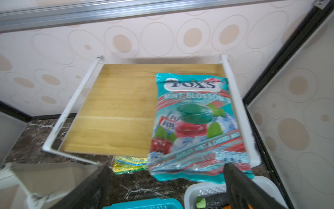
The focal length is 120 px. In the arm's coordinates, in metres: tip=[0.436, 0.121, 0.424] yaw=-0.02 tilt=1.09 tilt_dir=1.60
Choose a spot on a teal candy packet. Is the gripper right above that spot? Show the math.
Teal candy packet: pixel (195, 123)
Going straight down, the gripper lands at: (170, 178)
Gap right in the image: about 0.038 m
Gap up in the image: about 0.059 m
Image right, in the arm's axes = (cos(yaw), sin(yaw)) = (cos(-0.02), sin(-0.02)) = (1.000, -0.020)
Image up, in the arm's axes = (-sin(yaw), cos(yaw)) = (0.020, 1.000)
Move = gap right * image right + gap up * image up = 0.038 * (1.000, -0.020) + 0.059 * (0.020, 1.000) = (0.039, 0.058) m
Goal = tip + move = (0.436, 0.121) + (0.039, 0.058) = (0.475, 0.179) m
Distance to move = sqrt(0.039^2 + 0.058^2) = 0.070 m
Lined up (within 0.02 m)? 0.070 >= 0.02, so no
